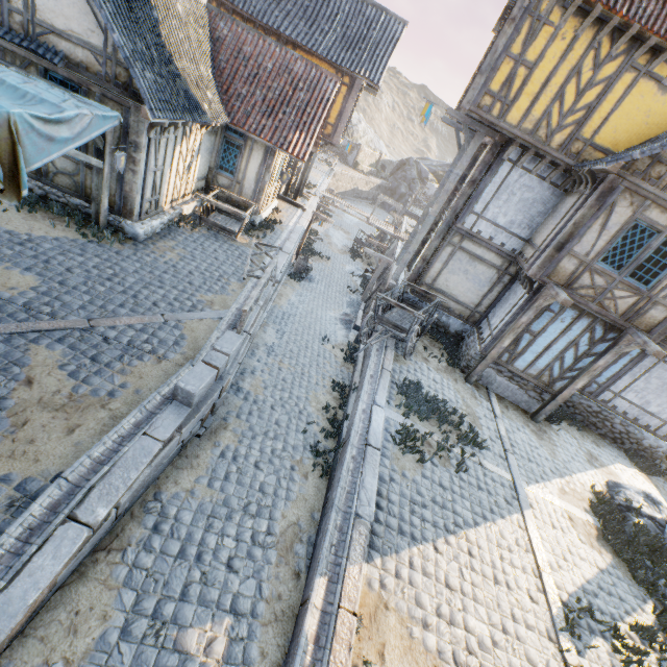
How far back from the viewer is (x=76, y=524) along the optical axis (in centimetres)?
413

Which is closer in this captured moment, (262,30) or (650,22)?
(650,22)

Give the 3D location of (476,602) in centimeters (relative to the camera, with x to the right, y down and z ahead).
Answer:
(243, 457, 566)

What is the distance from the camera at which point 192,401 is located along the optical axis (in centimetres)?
598

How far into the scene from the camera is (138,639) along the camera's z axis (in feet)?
13.0

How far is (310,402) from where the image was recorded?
9680 millimetres

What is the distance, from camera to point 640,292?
30.5ft

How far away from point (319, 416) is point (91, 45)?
420 inches

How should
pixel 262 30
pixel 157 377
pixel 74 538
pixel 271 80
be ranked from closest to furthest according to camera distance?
1. pixel 74 538
2. pixel 157 377
3. pixel 271 80
4. pixel 262 30

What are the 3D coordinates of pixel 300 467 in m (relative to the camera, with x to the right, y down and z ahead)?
(-0.73, 2.96, 7.38)

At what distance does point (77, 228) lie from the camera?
29.3 feet

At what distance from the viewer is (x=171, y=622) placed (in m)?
4.21

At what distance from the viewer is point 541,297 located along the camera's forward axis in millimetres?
9820

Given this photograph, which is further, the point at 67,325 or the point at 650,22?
the point at 650,22

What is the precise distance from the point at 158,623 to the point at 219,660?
871 mm

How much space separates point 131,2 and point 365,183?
138ft

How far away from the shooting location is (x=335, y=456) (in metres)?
7.95

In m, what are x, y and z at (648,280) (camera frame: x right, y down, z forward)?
(8.65, -1.44, 9.15)

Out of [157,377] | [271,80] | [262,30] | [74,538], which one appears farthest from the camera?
[262,30]

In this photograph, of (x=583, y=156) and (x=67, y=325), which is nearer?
(x=67, y=325)

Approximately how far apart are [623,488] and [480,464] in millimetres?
5365

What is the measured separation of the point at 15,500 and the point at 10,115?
6068 millimetres

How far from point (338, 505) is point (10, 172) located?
8.41 m
